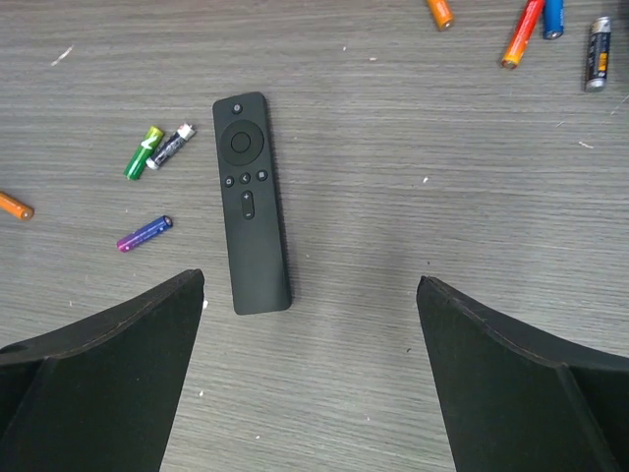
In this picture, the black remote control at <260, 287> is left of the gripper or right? Hmm, left.
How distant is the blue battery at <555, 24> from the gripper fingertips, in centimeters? Around 22.0 centimeters to the blue battery at <555, 24>.
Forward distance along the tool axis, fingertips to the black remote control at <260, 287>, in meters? Looks like 0.055 meters.
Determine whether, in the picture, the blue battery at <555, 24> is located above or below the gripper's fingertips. The blue battery at <555, 24> appears above the gripper's fingertips in the picture.
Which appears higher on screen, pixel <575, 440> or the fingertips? The fingertips are higher in the shot.
